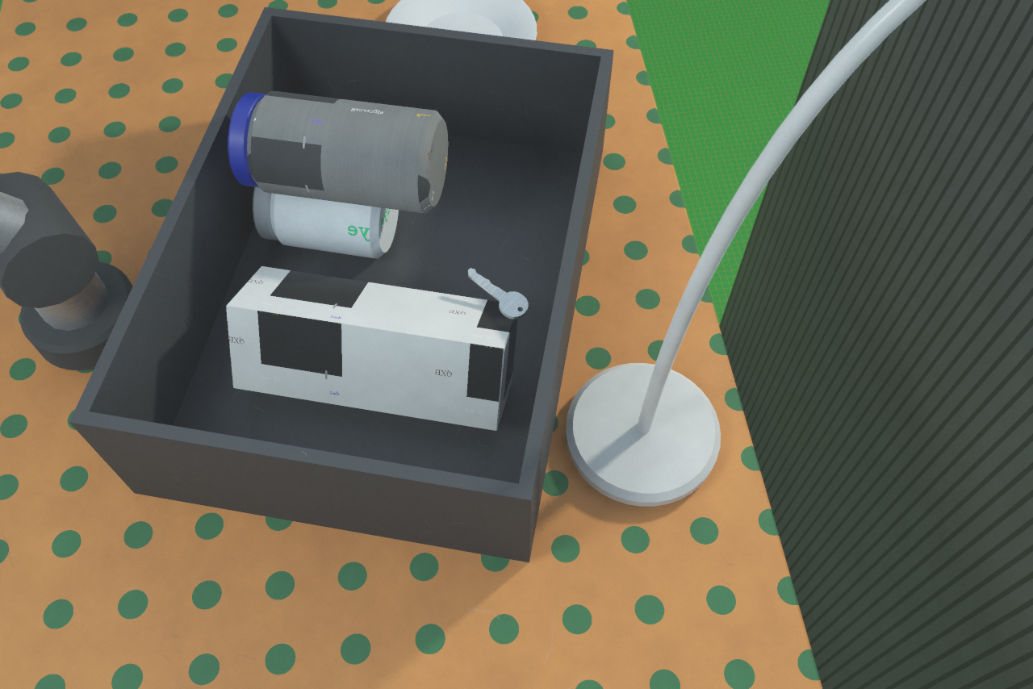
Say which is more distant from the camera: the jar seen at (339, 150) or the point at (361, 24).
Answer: the point at (361, 24)
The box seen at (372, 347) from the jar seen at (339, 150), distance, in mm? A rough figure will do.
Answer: approx. 146 millimeters
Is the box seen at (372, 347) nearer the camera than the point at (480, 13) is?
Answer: yes
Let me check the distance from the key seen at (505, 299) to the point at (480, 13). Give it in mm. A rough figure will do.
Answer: approx. 413 millimeters
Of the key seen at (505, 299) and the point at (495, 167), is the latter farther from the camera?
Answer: yes
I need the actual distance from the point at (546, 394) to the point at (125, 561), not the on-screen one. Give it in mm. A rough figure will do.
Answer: approx. 332 millimeters
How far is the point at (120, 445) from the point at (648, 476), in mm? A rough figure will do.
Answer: approx. 366 millimeters
